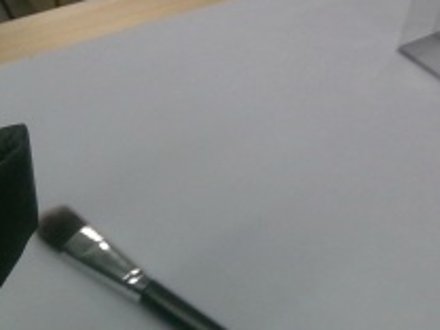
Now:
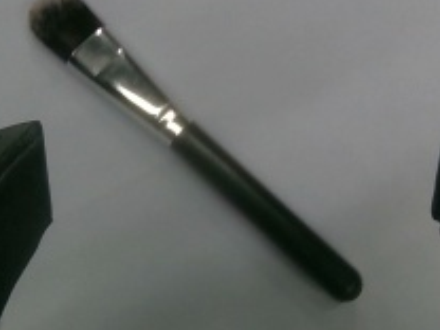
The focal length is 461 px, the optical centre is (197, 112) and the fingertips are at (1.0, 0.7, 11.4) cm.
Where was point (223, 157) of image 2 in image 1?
[183, 309]
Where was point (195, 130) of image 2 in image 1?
[158, 285]
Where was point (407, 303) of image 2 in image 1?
out of view
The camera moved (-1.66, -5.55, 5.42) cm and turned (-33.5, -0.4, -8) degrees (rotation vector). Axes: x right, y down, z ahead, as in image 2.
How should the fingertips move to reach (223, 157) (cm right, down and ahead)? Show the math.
Match in image 1: (183, 309)
Lens distortion: small
Without the rotation = (183, 309) rotated by (33.5, 0.4, 8) degrees = (180, 25)
Shift in y = 25 - 157 = -132 px
Pixels from centre = 25 - 112 = -87 px
Depth = (focal length · move down - pixels from centre · move ahead) / shift = (461 · (-5.55) - (-87) · 5.42) / (-132) = (-2558.55 - (-471.54)) / (-132) = -2087.01 / (-132) = 15.8 cm
Right of the camera = (x - centre x) · depth / focal length = (223 - 197) · 15.8 / 461 = 0.9 cm
Down from the camera = (y - centre y) · depth / focal length = (157 - 112) · 15.8 / 461 = 1.5 cm
Offset = (right, down, depth) - fingertips = (0.9, 1.5, 15.8) - (1.0, 0.7, 11.4) = (-0.1, 0.8, 4.4) cm
Between the fingers? no
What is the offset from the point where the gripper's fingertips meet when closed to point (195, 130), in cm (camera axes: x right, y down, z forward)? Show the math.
Match in image 1: (158, 285)
Lens distortion: small
Without the rotation = (158, 285) rotated by (33.5, 0.4, 8) degrees = (159, 0)
Shift in y = 0 - 130 = -130 px
Pixels from centre = 0 - 112 = -112 px
Depth = (focal length · move down - pixels from centre · move ahead) / shift = (461 · (-5.55) - (-112) · 5.42) / (-130) = (-2558.55 - (-607.04)) / (-130) = -1951.51 / (-130) = 15.0 cm
Right of the camera = (x - centre x) · depth / focal length = (195 - 197) · 15.0 / 461 = -0.1 cm
Down from the camera = (y - centre y) · depth / focal length = (130 - 112) · 15.0 / 461 = 0.6 cm
Offset = (right, down, depth) - fingertips = (-0.1, 0.6, 15.0) - (1.0, 0.7, 11.4) = (-1.1, -0.1, 3.6) cm
Between the fingers? no
